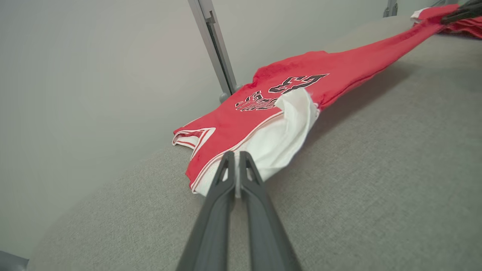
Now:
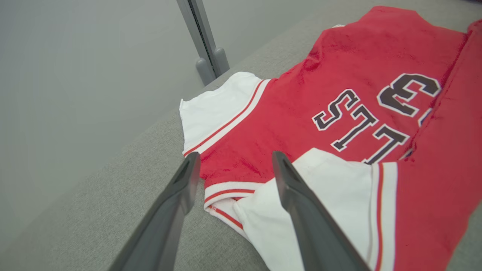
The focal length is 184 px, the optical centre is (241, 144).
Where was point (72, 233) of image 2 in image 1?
[109, 202]
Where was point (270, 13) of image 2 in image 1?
[283, 58]
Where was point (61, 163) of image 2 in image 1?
[104, 170]
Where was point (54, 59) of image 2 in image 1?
[116, 88]
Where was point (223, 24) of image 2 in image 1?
[243, 67]
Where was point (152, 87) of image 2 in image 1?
[184, 114]
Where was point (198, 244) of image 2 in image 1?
[199, 204]
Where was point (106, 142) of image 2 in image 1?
[141, 156]
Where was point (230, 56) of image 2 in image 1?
hidden
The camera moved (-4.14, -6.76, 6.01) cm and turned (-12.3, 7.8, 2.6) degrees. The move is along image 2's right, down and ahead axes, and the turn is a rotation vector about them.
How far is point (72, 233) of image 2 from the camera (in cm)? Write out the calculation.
In image 1: (109, 202)
Lens distortion: too large to triangulate
Depth by eye ≈ 22.0 cm
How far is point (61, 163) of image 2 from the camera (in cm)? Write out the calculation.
In image 1: (104, 170)
Lens distortion: too large to triangulate
Depth by eye ≈ 49.2 cm
